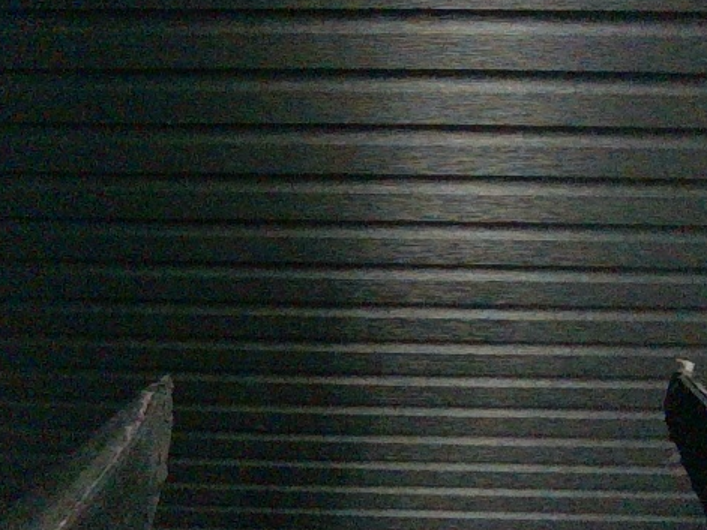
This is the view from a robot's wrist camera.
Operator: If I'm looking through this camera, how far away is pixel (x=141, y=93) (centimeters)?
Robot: approx. 24.9 cm
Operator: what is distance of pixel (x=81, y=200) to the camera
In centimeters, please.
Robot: approx. 27.5 cm
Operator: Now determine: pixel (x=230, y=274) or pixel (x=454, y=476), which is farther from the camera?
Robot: pixel (x=454, y=476)
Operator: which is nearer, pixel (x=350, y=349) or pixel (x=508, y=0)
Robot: pixel (x=508, y=0)
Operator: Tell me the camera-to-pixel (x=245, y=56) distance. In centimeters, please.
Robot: approx. 24.0 cm
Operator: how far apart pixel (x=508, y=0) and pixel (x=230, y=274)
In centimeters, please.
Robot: approx. 17.2 cm
